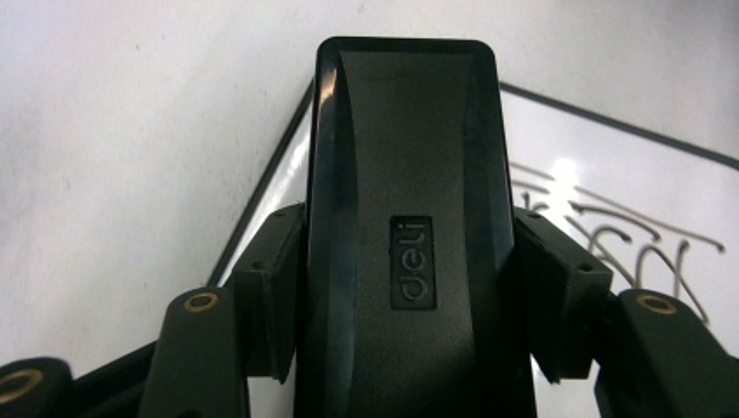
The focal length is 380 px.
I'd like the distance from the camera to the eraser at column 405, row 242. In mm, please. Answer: 78 millimetres
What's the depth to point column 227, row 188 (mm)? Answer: 124 millimetres
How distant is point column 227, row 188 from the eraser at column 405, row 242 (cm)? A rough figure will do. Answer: 7 centimetres
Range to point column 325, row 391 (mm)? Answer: 68 millimetres
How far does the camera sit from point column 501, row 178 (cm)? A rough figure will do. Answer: 8 centimetres
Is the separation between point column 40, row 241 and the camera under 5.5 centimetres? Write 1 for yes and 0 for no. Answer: 0
